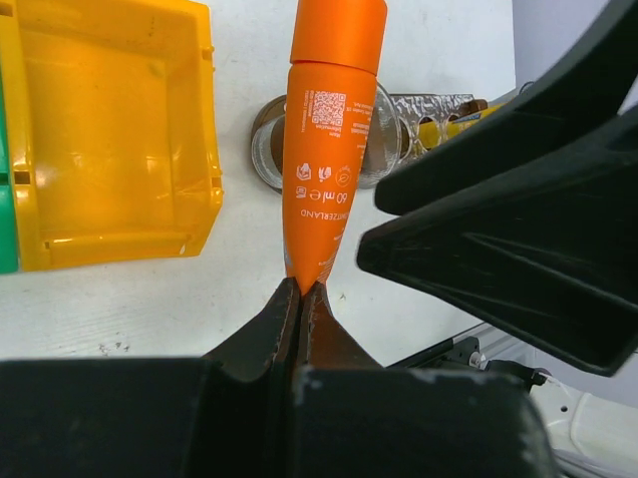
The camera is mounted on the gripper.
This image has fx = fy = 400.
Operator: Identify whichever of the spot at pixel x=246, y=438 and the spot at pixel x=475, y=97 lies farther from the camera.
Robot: the spot at pixel x=475, y=97
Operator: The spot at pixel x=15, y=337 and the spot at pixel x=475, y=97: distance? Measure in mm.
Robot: 629 millimeters
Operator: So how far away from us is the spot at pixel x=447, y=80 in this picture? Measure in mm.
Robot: 560 millimeters
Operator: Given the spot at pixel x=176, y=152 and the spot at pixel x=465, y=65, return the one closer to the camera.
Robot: the spot at pixel x=176, y=152
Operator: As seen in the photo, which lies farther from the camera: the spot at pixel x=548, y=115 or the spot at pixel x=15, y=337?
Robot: the spot at pixel x=15, y=337
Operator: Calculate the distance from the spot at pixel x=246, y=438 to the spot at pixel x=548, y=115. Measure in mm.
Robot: 143 millimeters
